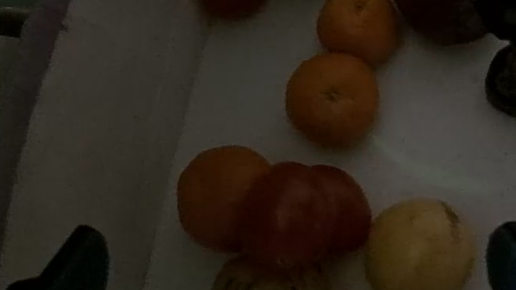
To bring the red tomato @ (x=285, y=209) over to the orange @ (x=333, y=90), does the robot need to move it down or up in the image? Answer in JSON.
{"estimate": "up"}
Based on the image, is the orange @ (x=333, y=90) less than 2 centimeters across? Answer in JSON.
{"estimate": false}
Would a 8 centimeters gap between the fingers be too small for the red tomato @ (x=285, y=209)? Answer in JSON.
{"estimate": false}
